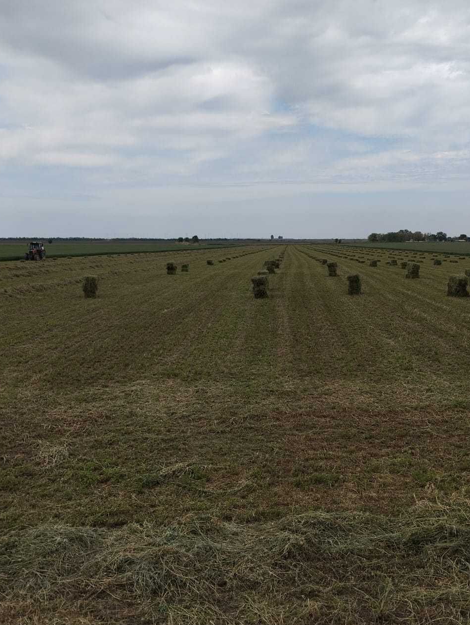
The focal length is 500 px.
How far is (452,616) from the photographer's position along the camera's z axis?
4.06m

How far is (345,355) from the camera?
544 inches

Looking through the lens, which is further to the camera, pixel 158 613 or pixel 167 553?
pixel 167 553

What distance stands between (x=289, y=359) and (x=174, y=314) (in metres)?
8.90

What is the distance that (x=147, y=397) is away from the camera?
10223 millimetres

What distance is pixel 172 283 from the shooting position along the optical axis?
115ft

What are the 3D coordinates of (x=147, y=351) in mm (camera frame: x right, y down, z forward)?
(-2541, 1128, 14390)

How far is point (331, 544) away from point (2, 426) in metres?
6.15

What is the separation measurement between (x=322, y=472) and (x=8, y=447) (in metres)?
4.81

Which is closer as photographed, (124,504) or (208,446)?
(124,504)

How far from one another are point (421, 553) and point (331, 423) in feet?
12.6

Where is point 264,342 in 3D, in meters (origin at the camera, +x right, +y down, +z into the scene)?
(0.89, 0.92, 15.32)

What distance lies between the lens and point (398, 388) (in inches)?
424

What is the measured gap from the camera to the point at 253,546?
16.3ft

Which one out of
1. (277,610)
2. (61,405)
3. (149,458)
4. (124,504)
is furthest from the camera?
(61,405)

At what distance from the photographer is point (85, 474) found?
669 centimetres

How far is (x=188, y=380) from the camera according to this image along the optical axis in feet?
37.7

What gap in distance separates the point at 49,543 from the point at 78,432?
11.2 feet

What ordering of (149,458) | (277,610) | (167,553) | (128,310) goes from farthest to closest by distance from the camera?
(128,310) > (149,458) > (167,553) > (277,610)

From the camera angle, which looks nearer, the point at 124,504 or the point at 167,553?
the point at 167,553

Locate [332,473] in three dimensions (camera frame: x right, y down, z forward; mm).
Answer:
(1313, 2172, 6708)

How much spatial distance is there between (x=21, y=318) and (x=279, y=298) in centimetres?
1221

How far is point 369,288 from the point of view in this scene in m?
30.6
